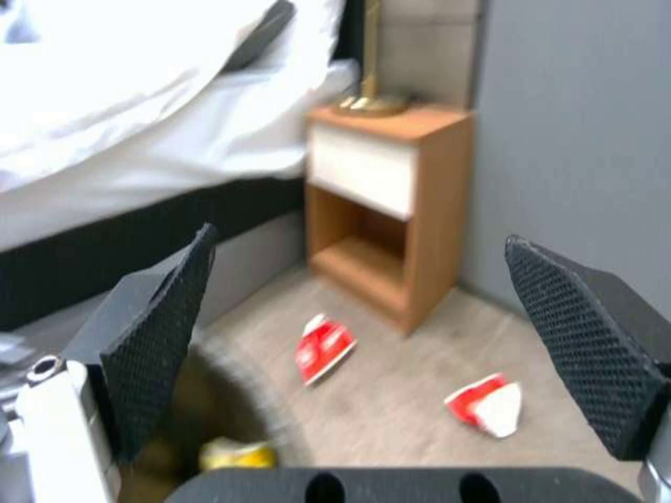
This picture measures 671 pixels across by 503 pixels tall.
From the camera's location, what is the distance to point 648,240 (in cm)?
79.3

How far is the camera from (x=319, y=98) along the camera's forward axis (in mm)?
1064

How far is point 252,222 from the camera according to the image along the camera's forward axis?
105.2 cm

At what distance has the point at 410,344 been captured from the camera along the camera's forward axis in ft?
3.20

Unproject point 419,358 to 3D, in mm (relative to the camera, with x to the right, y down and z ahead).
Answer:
(227, 218, 933)

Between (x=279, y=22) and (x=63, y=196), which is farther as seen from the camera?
(x=279, y=22)

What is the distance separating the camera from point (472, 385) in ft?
2.76

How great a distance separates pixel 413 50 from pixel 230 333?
0.88 metres

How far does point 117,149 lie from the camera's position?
2.324ft

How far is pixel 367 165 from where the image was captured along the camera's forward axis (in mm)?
918

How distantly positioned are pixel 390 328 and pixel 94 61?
0.87 meters

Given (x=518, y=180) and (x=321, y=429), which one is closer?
(x=321, y=429)

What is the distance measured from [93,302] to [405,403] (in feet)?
2.46

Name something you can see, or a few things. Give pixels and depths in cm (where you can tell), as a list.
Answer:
- nightstand [391,202]: 89.3 cm
- bed [140,126]: 72.1 cm
- yellow wrapper [237,454]
- floor [405,392]: 84.7 cm

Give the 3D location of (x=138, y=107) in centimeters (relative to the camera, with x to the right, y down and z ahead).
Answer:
(-41.9, -23.1, 71.1)

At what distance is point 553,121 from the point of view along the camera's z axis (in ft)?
2.85

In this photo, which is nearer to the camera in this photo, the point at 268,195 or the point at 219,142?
the point at 219,142

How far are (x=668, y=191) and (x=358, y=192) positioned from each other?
0.71 meters
